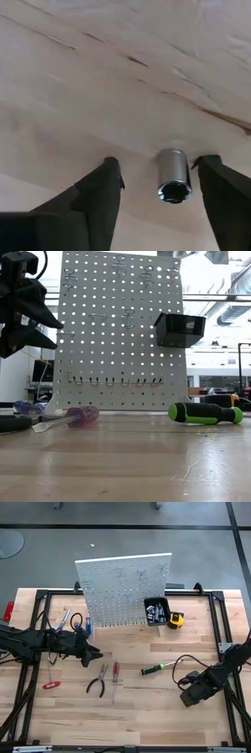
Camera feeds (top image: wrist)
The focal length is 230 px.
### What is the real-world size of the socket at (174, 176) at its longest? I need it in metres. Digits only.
0.024

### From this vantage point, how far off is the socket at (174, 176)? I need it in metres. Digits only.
0.089

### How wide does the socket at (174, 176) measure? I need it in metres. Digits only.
0.013

